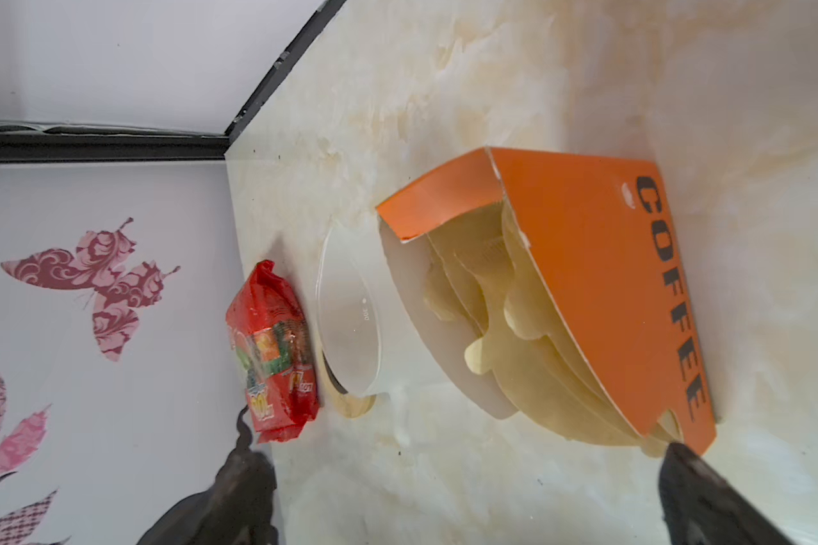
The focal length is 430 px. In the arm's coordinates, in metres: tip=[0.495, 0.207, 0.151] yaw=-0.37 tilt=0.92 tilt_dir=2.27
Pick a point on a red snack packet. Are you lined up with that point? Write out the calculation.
Red snack packet: at (266, 321)
Where the gripper would land, going straight down: (673, 348)
Gap right in the image ≈ -0.430 m
Gap up in the image ≈ -0.079 m (as if seen from straight overhead; perspective puts the point's pixel above the landing spot)
Image right, in the arm's axes = (cos(yaw), sin(yaw)) = (cos(-0.37), sin(-0.37)) = (0.932, -0.362)
Image up, in the arm's axes = (-sin(yaw), cos(yaw)) = (0.362, 0.932)
Move = gap right × image right + gap up × image up = -0.430 × (0.932, -0.362) + (-0.079) × (0.362, 0.932) = (-0.429, 0.082) m
New position = tip + move = (0.495, 0.207) + (-0.429, 0.082) = (0.066, 0.289) m
Length of the move = √((-0.429)² + 0.082²) = 0.437 m
Lined up (within 0.02 m)? 0.437 ≥ 0.02, so no
